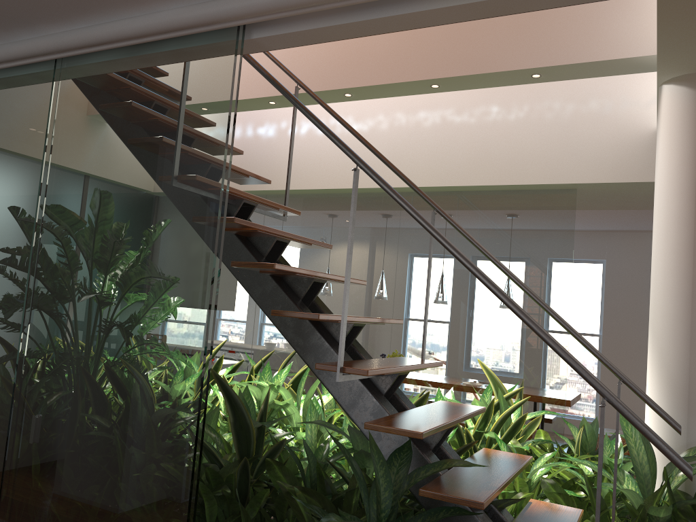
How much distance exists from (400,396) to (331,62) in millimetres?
2234

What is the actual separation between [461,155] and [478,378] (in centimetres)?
149

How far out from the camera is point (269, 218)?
4.90 m

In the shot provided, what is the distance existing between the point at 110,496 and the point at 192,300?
74 cm

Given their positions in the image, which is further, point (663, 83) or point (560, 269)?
point (560, 269)

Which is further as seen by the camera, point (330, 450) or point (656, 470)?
point (330, 450)

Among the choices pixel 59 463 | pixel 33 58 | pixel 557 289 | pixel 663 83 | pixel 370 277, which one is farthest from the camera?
pixel 370 277

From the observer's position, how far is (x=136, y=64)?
2.23 m

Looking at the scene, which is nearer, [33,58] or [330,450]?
[33,58]

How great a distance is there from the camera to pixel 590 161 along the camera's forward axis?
368cm

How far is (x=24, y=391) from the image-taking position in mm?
2309

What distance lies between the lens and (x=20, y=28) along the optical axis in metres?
2.33

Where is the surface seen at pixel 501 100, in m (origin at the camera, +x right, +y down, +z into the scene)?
(1.01, -1.06, 3.98)

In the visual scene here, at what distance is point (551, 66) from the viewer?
310cm

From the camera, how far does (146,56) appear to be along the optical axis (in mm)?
2211

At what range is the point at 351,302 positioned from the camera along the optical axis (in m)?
4.48

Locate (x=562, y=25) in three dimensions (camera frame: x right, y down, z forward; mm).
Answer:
(1100, -1208, 3093)

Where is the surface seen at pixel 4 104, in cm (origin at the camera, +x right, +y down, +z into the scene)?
(-147, -67, 257)

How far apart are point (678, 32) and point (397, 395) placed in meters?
1.82

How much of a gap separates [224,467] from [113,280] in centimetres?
86

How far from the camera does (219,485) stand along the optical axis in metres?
2.40

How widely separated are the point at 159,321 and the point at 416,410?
99cm

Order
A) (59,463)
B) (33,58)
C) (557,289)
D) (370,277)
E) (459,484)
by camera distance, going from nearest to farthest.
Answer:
(459,484)
(59,463)
(33,58)
(557,289)
(370,277)
